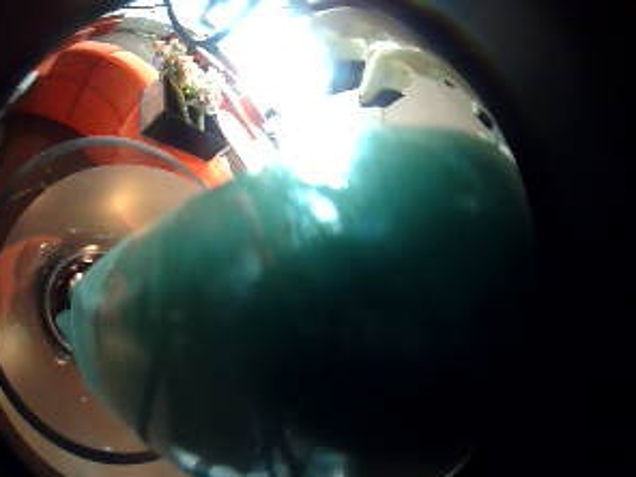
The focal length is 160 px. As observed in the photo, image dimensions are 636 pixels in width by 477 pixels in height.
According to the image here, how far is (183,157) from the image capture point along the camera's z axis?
18.97 inches

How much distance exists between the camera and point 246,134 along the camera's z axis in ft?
6.671

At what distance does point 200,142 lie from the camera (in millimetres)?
508

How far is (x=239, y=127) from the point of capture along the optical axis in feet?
6.118

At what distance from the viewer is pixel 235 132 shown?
1649 millimetres

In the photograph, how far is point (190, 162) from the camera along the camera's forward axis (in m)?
0.518

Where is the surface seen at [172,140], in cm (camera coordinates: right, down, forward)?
(-48.2, -41.2, 39.8)

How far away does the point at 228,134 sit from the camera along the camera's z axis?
4.743 feet

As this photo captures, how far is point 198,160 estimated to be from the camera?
579mm

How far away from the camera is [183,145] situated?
45.3 cm
